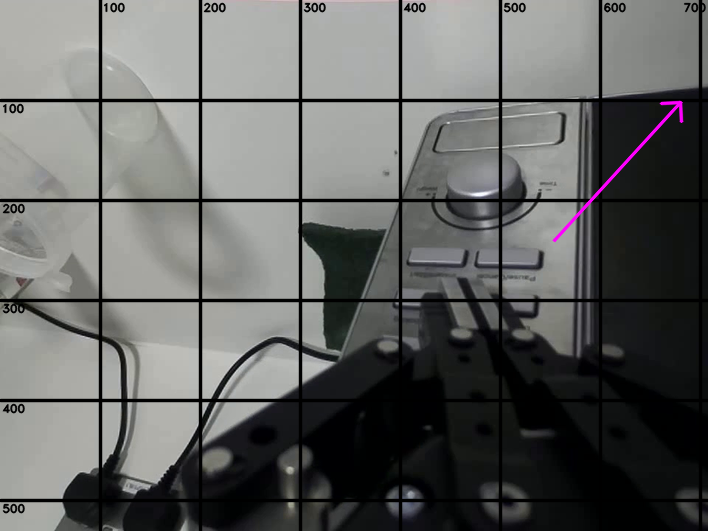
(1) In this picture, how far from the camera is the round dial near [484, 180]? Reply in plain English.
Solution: About 0.21 m.
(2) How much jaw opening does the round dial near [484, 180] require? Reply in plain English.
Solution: Roughly 0.03 m.
